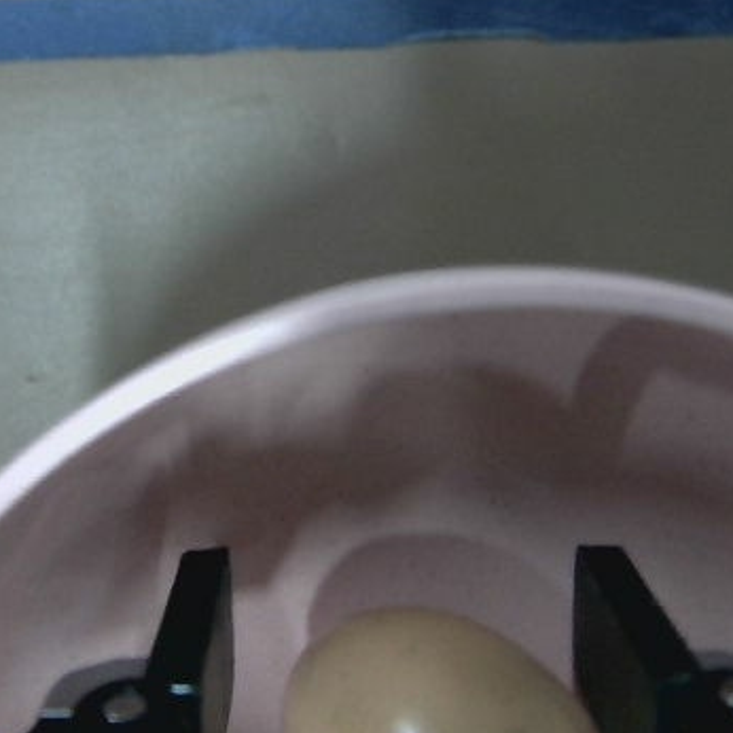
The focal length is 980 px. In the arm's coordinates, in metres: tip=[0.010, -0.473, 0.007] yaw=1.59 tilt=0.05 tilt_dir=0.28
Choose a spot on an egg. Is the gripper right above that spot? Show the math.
Egg: pixel (433, 706)
Spot straight below the gripper: (399, 606)
Error right in the image ≈ 0.004 m
Error up in the image ≈ -0.006 m
Image right, in the arm's axes = (cos(yaw), sin(yaw)) = (cos(1.59), sin(1.59)) = (-0.019, 1.000)
Image up, in the arm's axes = (-sin(yaw), cos(yaw)) = (-1.000, -0.019)
Move = error right × image right + error up × image up = 0.004 × (-0.019, 1.000) + (-0.006) × (-1.000, -0.019) = (0.006, 0.004) m
Target = tip + move = (0.010, -0.473) + (0.006, 0.004) = (0.016, -0.469) m
Distance to move = √(0.006² + 0.004²) = 0.007 m
Lined up (within 0.02 m)? 0.007 < 0.02, so yes
